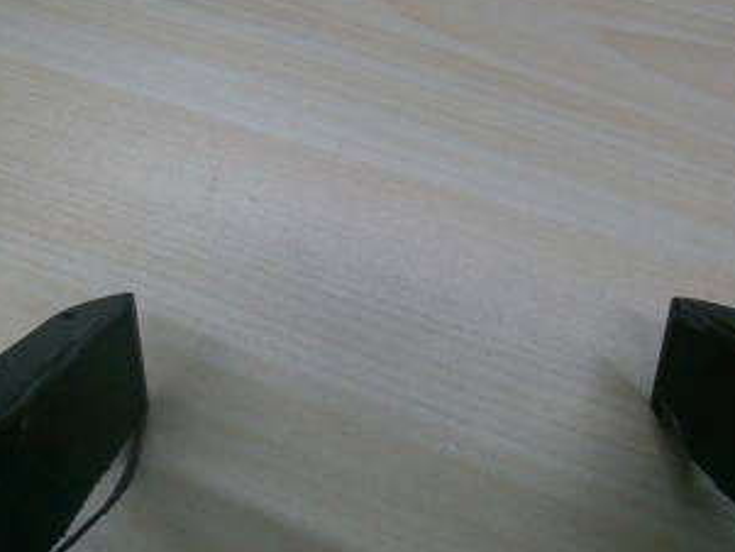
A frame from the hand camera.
Which is closest to the camera between point (35, 76) and point (62, 431)? Return JSON. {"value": "point (62, 431)"}
What's the camera depth reading for point (631, 338)? I need it in mm. A rough figure will do. Return JSON. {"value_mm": 109}
the depth at point (389, 167)? I need it in mm. A rough figure will do. Return JSON. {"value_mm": 126}
Give me the range from the camera to point (545, 282). I need it in mm. A rough figure will do. Return JSON. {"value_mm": 114}
